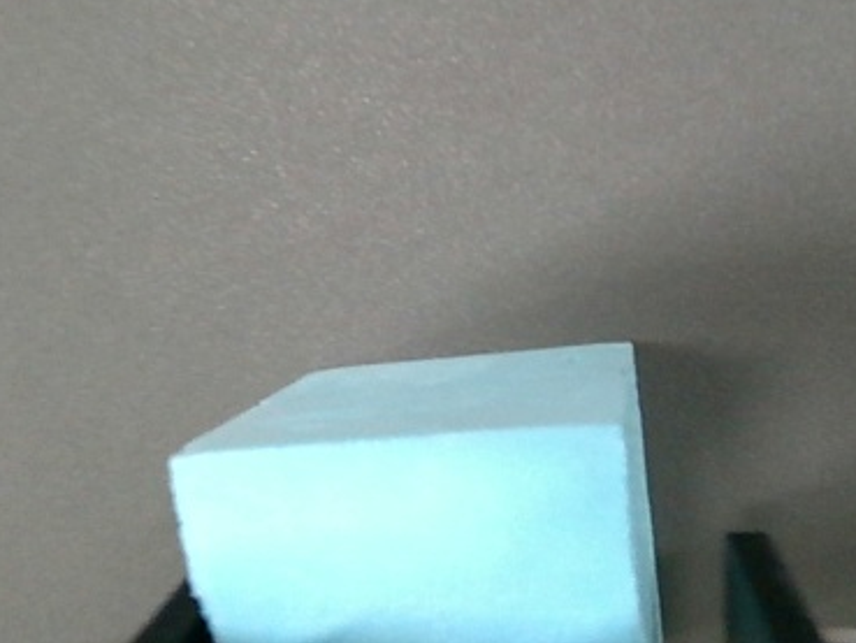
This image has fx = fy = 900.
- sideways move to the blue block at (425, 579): Left 6 millimetres.
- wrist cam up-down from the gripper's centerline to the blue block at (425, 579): Up 25 millimetres.
